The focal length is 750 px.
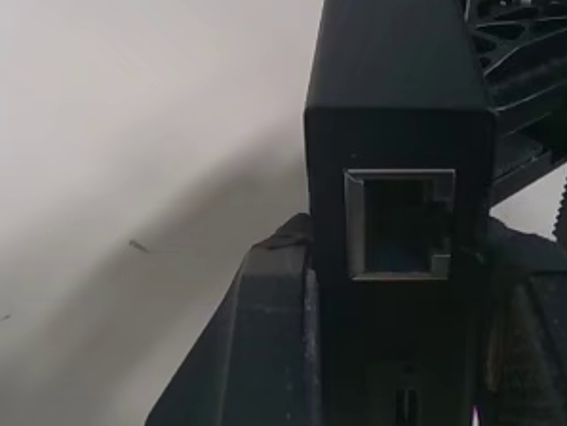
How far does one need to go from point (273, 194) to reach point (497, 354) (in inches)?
7.32

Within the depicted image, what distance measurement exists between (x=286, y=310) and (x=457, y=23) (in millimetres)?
49

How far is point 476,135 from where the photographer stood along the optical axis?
0.078m

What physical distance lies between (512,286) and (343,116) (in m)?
0.025

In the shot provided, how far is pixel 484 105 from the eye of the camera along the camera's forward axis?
78 mm

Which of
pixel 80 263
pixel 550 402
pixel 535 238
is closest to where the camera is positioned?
pixel 550 402

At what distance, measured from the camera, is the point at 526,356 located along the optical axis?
71mm

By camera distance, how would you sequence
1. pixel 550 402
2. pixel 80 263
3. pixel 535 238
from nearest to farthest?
pixel 550 402 < pixel 535 238 < pixel 80 263

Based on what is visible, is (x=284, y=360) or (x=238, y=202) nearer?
(x=284, y=360)

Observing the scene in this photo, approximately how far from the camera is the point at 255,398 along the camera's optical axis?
0.213 ft

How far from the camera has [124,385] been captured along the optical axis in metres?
0.173

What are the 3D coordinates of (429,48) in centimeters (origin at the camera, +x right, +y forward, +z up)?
(1.8, 9.2, 2.1)

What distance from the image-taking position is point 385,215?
8.2 centimetres

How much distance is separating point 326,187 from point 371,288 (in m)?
0.013

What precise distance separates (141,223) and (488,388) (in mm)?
140

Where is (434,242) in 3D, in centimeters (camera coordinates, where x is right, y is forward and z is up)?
(1.7, 8.3, -0.3)

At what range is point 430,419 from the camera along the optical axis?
0.094 meters

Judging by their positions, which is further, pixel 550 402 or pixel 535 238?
pixel 535 238

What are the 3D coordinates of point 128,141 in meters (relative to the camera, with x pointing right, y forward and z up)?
(-0.046, 0.228, 0.022)

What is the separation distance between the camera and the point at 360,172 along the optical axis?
81 mm

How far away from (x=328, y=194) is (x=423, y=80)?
17 millimetres

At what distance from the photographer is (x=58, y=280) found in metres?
0.179
